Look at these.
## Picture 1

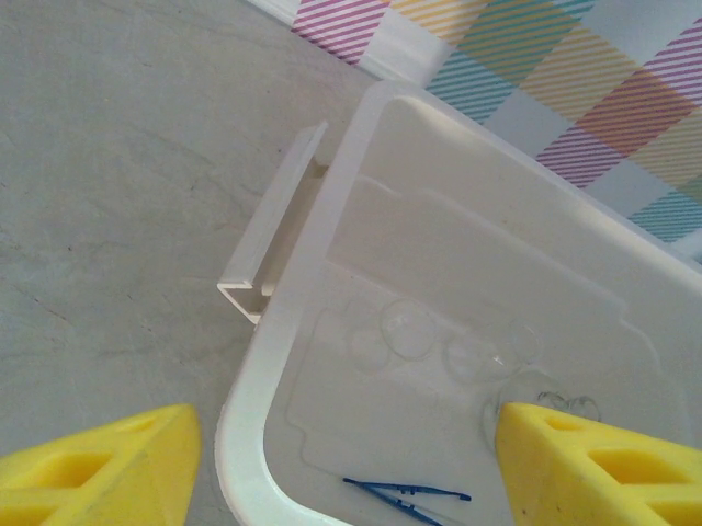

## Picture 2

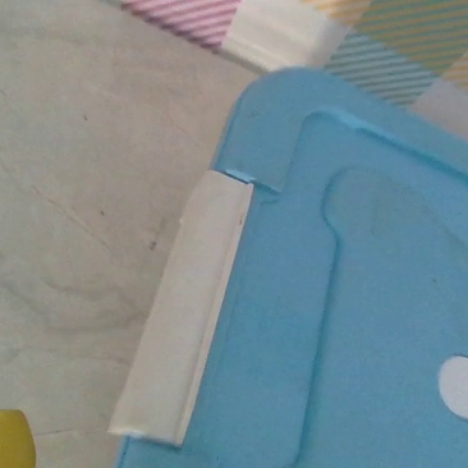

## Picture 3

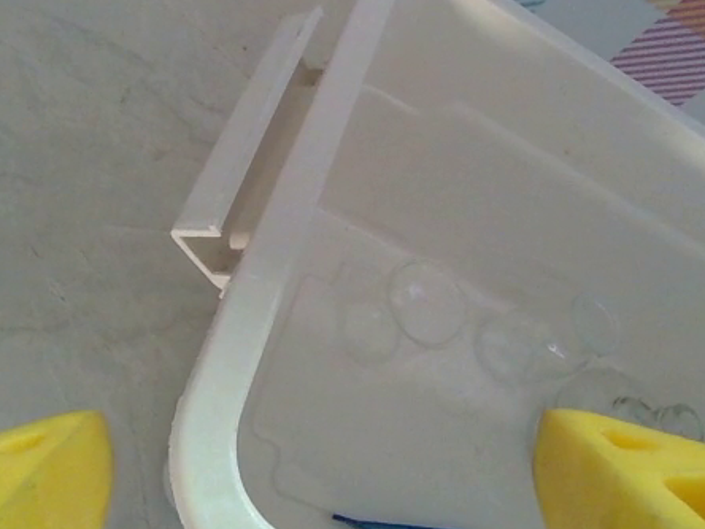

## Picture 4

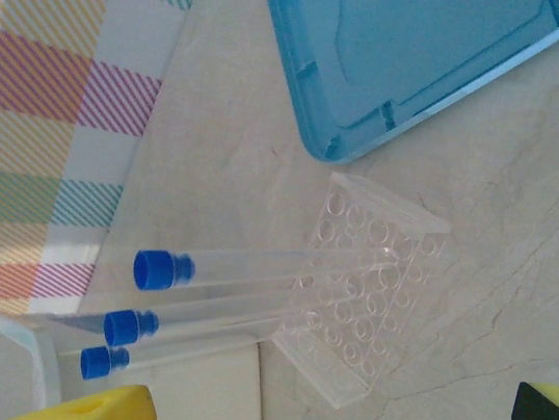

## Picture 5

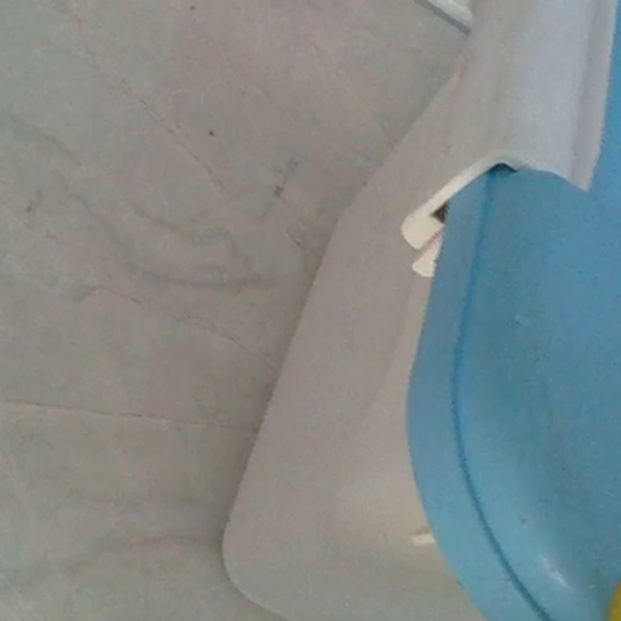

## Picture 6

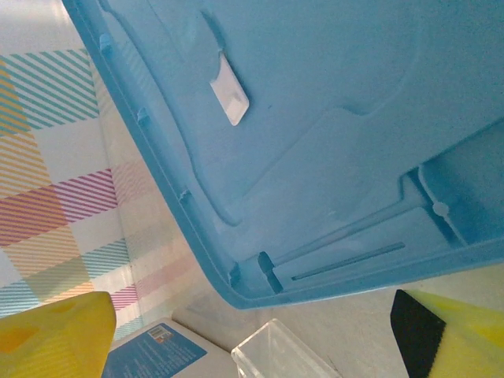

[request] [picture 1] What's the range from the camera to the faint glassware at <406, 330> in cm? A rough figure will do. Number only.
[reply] 38
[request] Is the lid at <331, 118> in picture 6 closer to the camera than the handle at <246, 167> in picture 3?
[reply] yes
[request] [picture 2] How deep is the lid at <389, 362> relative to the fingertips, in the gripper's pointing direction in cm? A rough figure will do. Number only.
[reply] 8
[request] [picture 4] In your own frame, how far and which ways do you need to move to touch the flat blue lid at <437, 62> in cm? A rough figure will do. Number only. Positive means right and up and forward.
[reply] [6, 7, 20]
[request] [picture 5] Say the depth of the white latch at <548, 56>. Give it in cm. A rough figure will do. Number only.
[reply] 14
